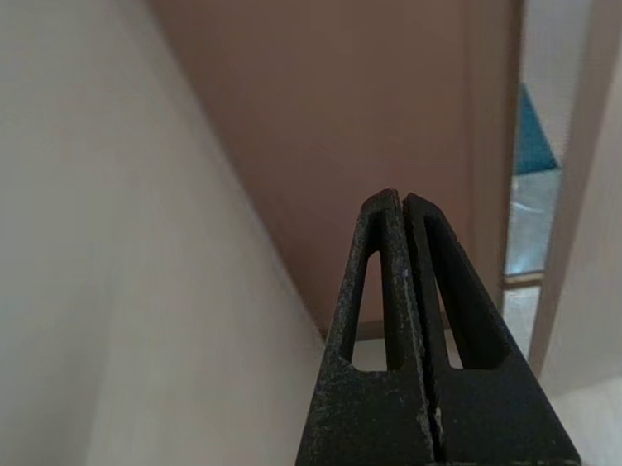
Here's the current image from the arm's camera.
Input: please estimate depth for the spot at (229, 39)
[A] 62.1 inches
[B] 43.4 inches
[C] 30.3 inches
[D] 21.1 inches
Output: D
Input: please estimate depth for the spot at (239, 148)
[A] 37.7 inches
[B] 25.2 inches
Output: B
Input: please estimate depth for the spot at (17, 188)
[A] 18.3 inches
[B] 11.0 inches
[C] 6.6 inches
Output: B
